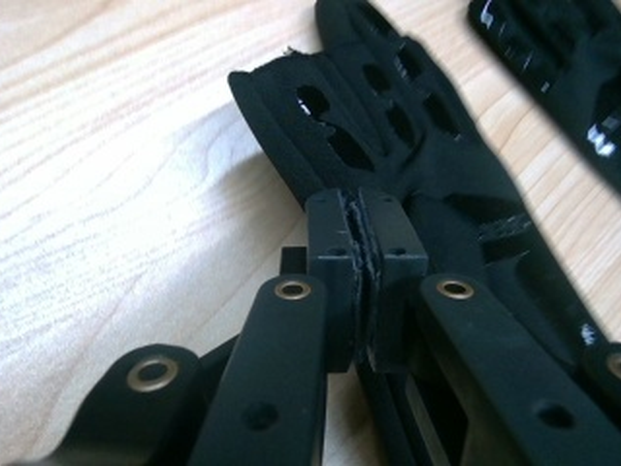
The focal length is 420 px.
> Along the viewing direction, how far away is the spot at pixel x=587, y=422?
4.7 centimeters
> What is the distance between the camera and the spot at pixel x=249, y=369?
5.8 centimeters
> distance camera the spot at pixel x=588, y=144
18.7 centimeters
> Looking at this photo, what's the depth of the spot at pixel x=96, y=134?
13.3 centimeters
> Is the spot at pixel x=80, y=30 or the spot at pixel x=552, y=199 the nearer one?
The spot at pixel x=80, y=30
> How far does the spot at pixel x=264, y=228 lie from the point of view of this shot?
13.5 centimeters
